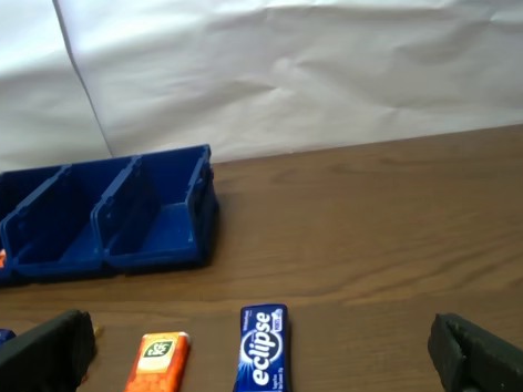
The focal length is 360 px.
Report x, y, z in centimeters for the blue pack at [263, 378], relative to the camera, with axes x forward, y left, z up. (23.9, 0.1, -11.6)
